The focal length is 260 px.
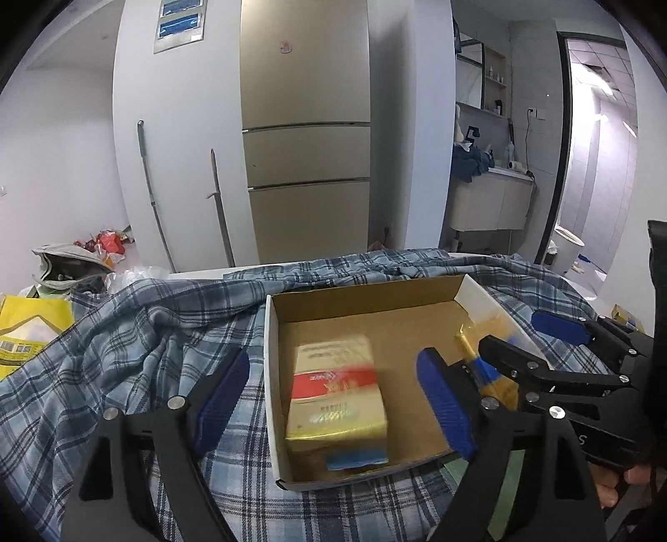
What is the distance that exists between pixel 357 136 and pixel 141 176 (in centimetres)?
131.1

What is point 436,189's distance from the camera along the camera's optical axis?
1.210 meters

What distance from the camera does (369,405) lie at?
13.7 centimetres

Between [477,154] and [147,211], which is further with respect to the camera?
[147,211]

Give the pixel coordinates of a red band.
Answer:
(333, 382)

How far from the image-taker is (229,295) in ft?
0.918

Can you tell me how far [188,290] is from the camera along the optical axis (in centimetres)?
25.5

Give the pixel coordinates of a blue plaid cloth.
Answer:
(138,329)

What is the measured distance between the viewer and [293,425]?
13.3cm

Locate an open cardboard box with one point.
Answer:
[273,375]

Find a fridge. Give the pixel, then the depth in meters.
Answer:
(308, 133), 0.889 meters

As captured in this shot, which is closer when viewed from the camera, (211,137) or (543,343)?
(543,343)

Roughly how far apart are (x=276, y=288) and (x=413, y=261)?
0.696 ft

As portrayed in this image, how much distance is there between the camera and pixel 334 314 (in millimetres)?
282

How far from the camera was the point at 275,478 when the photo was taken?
107 millimetres

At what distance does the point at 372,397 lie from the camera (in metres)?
0.141

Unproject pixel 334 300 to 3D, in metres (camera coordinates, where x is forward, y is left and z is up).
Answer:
(0.273, -0.001, -0.020)

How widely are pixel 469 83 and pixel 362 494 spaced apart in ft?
6.925

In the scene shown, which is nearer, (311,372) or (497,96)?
(311,372)

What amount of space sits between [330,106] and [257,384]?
1.007 metres

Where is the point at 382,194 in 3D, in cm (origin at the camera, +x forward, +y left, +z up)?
(150.5, -30.3, 54.1)

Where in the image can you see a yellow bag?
(25, 329)
